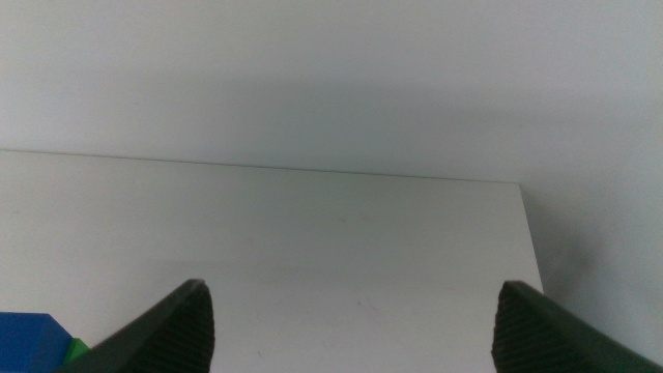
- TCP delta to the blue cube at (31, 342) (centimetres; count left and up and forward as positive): [25.7, -18.7, 22.0]
